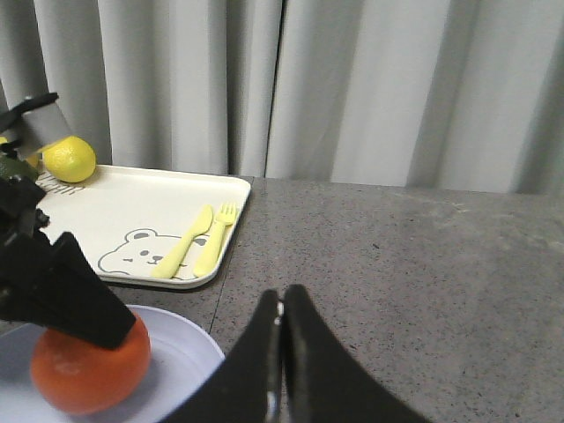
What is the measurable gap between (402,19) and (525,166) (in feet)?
1.023

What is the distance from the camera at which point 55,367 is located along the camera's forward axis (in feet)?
0.859

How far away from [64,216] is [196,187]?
181 mm

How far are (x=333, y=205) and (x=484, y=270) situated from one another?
215 mm

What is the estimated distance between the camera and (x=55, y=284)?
0.786ft

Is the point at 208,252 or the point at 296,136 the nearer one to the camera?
the point at 208,252

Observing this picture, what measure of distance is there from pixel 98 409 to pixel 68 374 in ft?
0.107

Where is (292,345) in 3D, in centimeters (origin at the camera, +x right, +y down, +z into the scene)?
(0.3, 2.8, 8.5)

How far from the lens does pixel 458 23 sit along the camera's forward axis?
0.609m

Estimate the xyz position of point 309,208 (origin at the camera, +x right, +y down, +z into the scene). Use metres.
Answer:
(0.043, 0.010, 0.615)

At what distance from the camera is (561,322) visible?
1.395 feet

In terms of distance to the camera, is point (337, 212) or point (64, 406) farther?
point (337, 212)

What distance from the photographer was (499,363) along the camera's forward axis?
37.3 cm

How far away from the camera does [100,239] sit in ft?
1.651

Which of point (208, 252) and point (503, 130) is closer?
point (208, 252)

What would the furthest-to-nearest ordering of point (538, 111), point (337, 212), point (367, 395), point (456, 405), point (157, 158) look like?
point (157, 158) > point (538, 111) > point (337, 212) > point (456, 405) > point (367, 395)

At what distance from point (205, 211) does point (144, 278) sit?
0.160 m

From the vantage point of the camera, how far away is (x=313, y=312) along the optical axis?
97mm

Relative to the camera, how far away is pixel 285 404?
9.2 cm

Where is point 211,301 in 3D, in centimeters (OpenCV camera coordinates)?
(-6.6, 9.8, 42.2)

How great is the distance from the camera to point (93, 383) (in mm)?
265

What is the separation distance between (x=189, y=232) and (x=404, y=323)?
264 millimetres

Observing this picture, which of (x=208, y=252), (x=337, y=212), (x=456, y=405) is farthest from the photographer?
(x=337, y=212)
